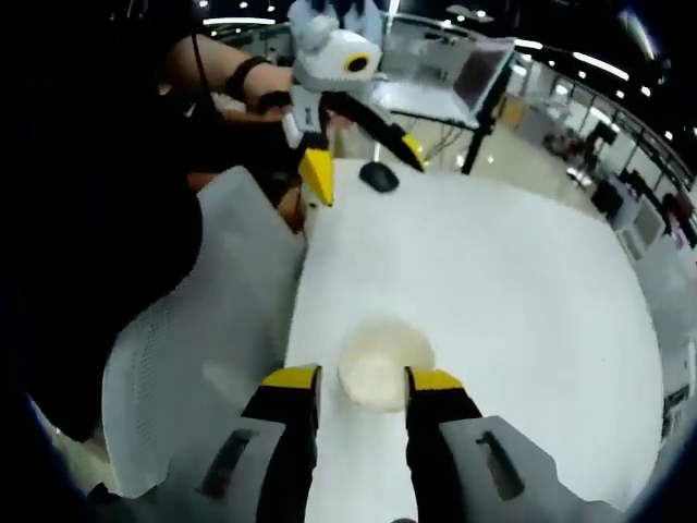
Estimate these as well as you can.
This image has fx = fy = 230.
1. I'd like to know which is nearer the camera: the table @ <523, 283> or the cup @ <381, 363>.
the cup
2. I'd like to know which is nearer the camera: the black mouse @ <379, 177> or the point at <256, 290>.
the point at <256, 290>
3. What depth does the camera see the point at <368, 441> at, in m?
0.198 meters
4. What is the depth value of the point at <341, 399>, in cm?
22.7 centimeters
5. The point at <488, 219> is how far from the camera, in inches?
16.9 inches
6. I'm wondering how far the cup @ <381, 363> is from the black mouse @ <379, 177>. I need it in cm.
37.8 centimeters
